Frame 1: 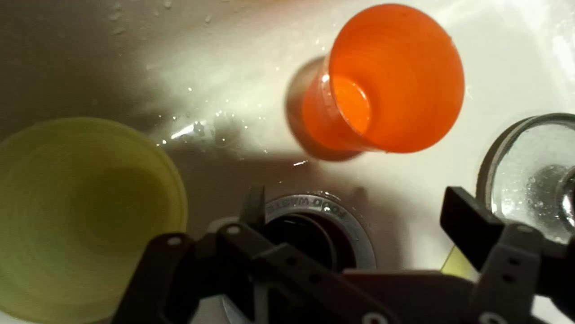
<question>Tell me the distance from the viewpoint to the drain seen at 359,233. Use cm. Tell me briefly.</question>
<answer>24.0 centimetres or so.</answer>
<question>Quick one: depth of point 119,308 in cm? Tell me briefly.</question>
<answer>About 8.2 centimetres.</answer>
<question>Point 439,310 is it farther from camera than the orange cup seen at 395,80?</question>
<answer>No.</answer>
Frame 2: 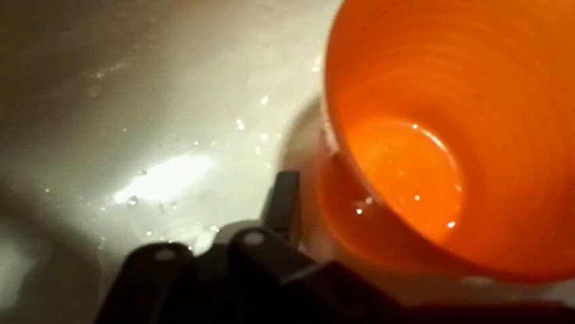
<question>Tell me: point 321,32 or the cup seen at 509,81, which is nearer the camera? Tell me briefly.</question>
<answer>The nearer one is the cup seen at 509,81.</answer>
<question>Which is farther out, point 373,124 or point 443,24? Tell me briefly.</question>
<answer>Point 373,124 is farther.</answer>
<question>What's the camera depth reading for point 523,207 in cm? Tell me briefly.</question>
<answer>Estimated at 13.6 centimetres.</answer>
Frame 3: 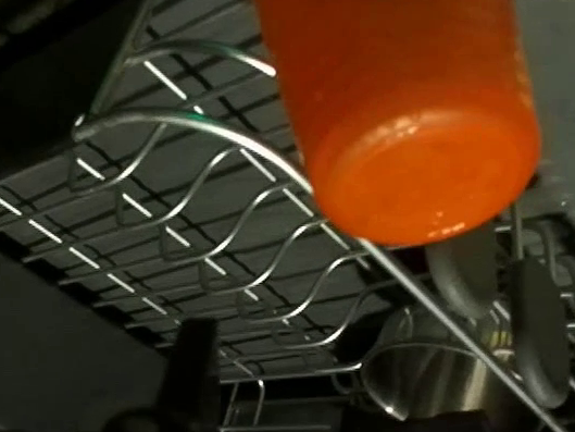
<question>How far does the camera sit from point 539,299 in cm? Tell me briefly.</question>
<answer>28.8 centimetres or so.</answer>
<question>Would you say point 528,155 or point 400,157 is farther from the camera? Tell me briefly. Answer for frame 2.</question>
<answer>That's point 400,157.</answer>
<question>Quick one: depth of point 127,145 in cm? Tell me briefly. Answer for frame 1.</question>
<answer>15.2 centimetres, roughly.</answer>
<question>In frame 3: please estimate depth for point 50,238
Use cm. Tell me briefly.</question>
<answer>Its depth is about 47.6 centimetres.</answer>
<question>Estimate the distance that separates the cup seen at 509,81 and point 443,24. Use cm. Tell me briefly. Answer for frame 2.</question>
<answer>Best guess: 2.6 centimetres.</answer>
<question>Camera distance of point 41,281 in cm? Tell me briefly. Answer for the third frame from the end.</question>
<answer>Maybe 12.8 centimetres.</answer>
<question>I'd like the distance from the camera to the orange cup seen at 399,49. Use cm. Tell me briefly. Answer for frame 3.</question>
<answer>It's roughly 18.1 centimetres from the lens.</answer>
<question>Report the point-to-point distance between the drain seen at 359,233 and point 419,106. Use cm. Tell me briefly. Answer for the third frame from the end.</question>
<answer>Just about 9.9 centimetres.</answer>
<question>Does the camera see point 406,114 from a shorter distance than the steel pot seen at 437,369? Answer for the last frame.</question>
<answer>Yes.</answer>
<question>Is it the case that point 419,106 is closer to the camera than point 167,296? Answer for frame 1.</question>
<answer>No.</answer>
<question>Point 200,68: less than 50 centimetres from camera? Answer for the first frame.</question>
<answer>Yes.</answer>
